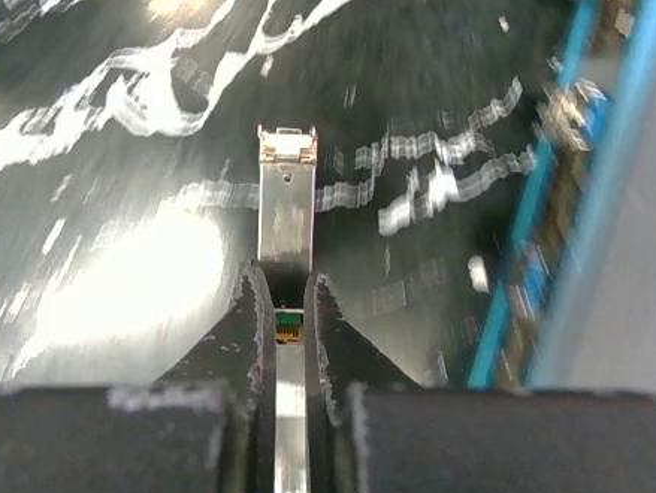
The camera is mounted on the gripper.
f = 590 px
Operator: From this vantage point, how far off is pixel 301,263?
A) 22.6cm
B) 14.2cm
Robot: B)
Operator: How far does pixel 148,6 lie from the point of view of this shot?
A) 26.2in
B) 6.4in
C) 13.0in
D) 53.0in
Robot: B)
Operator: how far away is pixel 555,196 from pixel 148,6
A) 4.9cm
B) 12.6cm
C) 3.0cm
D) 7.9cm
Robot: B)
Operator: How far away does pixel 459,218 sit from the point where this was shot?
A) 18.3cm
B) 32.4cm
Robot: A)
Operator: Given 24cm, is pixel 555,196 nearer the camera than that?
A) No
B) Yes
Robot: B)
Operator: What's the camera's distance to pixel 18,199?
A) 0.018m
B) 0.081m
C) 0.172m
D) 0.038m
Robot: C)
